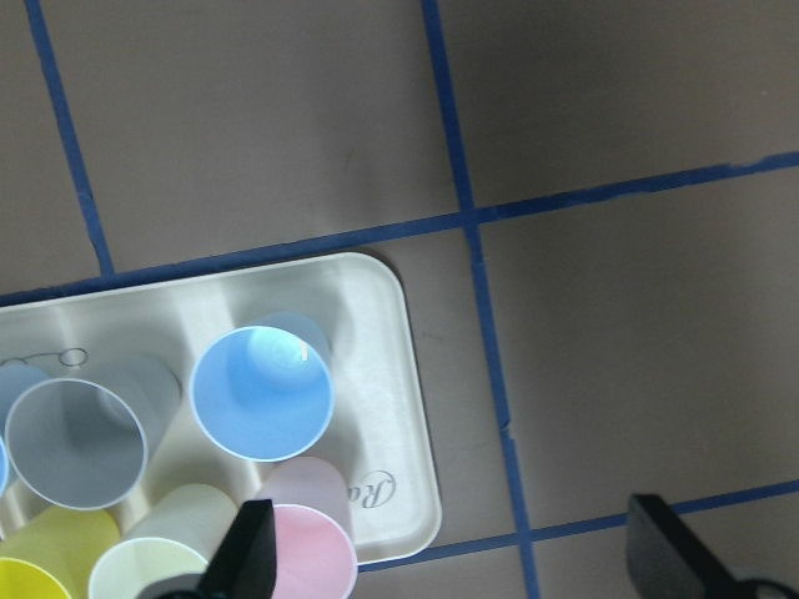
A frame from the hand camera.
How far is it from the fingertips to the cup at [81, 436]?
(a) 17.3 in (b) 5.8 in (c) 12.0 in (d) 8.4 in
Answer:
c
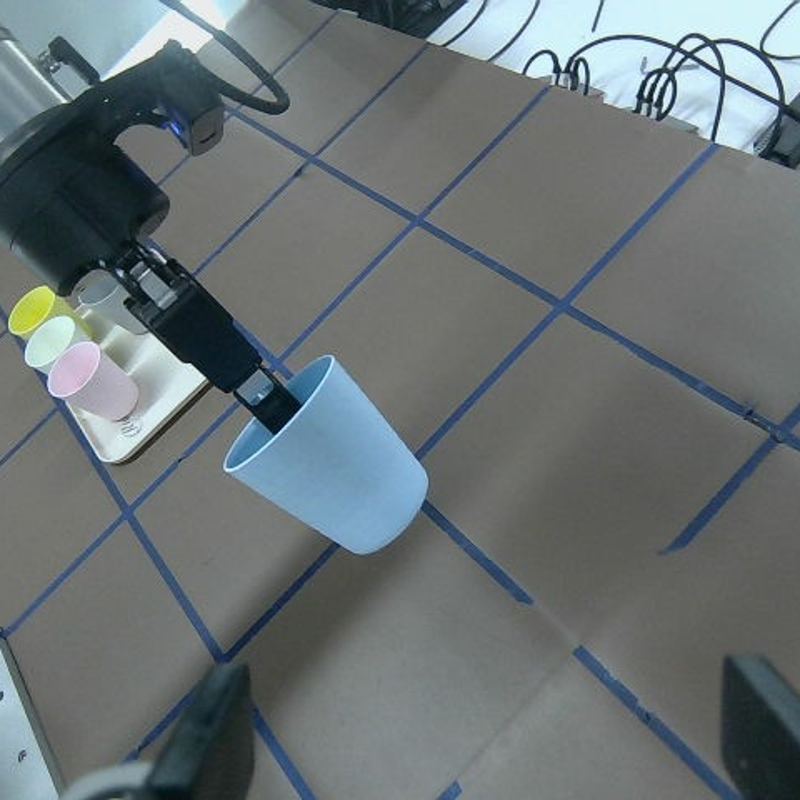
How far is it from the fingertips to the cup at [334, 467]?
(a) 10.8 in (b) 20.6 in
Answer:
a
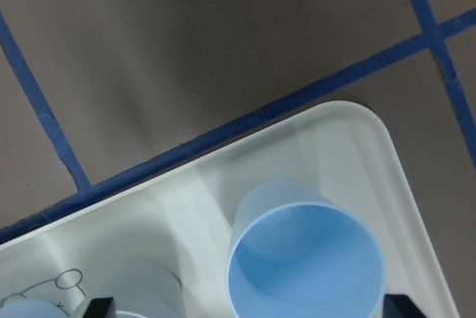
How far is it from the fingertips to the cup at [305, 267]?
(a) 8.5 in (b) 4.3 in
Answer:
b
